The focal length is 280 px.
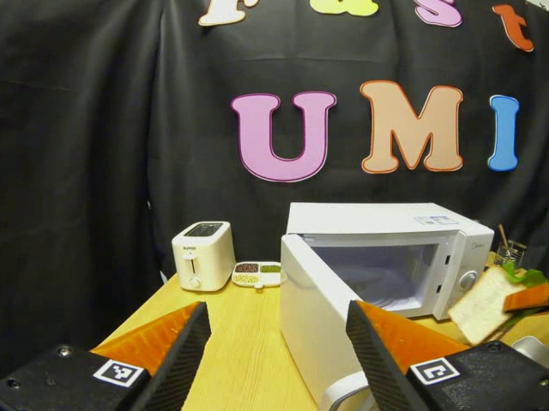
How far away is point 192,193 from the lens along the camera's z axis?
817mm

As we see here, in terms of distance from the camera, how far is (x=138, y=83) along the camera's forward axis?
69.5cm

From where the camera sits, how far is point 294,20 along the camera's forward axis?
67.5 cm

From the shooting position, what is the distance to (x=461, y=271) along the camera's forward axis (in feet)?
1.36

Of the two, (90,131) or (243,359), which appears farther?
(90,131)

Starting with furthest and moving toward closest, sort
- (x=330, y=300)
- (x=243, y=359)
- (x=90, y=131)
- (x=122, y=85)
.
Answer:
(x=122, y=85) → (x=90, y=131) → (x=243, y=359) → (x=330, y=300)

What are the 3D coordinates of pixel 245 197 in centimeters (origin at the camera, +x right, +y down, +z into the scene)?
(-8.7, -2.7, 82.7)

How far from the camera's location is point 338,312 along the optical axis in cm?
21.8

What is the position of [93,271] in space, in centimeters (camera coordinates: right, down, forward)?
(-47.1, 20.7, 58.5)

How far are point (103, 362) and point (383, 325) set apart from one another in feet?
0.41

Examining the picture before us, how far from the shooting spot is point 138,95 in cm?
70.3

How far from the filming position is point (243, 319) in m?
0.52

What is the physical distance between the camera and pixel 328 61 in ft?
2.27

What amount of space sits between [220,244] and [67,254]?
1.282 feet

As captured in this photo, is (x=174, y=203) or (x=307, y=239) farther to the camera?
(x=174, y=203)

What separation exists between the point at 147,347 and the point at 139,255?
76.4 centimetres

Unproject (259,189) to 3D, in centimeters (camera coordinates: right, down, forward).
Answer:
(-4.5, -5.4, 82.0)

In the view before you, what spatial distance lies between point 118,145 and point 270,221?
1.713 feet

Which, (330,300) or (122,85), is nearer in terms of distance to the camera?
(330,300)

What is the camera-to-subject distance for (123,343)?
0.307ft

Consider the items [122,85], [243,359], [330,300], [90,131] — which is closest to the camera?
[330,300]

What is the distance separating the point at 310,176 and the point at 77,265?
697 millimetres

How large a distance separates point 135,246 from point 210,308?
35.0cm
